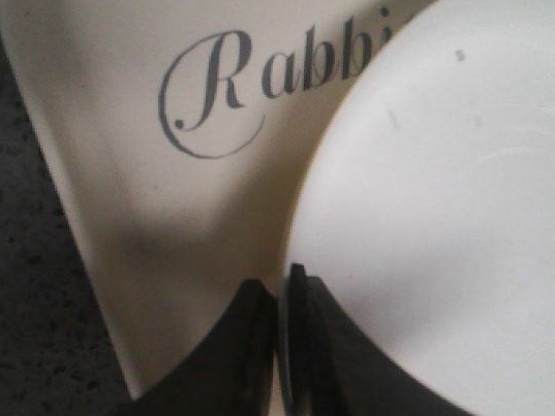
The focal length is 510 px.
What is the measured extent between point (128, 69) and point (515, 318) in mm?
145

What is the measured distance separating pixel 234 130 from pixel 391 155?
49 mm

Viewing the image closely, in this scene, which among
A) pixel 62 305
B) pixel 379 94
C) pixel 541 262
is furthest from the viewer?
pixel 541 262

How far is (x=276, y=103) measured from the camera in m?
0.14

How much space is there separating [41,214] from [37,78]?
0.03m

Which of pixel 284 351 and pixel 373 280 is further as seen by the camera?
pixel 373 280

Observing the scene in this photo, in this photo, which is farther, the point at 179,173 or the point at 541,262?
the point at 541,262

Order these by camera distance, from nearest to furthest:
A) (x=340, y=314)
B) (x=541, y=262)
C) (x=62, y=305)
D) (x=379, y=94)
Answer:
(x=340, y=314)
(x=62, y=305)
(x=379, y=94)
(x=541, y=262)

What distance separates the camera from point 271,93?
142mm

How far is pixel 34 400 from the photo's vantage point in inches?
4.73

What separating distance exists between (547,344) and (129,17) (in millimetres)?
169

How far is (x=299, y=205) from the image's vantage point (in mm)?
142

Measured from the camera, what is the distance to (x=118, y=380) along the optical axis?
0.417 feet

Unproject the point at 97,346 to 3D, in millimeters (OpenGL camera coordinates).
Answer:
(-44, -34, -126)

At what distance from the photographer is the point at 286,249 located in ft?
0.46

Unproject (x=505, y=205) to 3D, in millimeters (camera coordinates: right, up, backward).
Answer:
(76, 1, -169)

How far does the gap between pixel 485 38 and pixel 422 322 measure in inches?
3.57

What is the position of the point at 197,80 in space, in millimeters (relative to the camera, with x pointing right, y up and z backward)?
(-21, 34, -135)

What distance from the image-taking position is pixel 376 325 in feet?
0.50

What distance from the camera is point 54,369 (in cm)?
12.2

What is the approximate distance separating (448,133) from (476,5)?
39 millimetres

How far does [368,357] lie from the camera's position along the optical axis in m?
0.08
